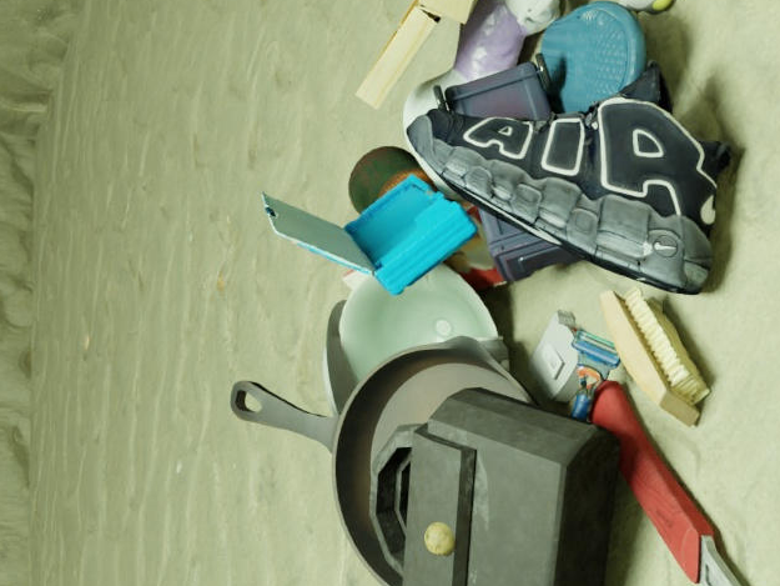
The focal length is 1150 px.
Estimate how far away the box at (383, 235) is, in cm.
101.3
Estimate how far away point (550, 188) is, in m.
0.791
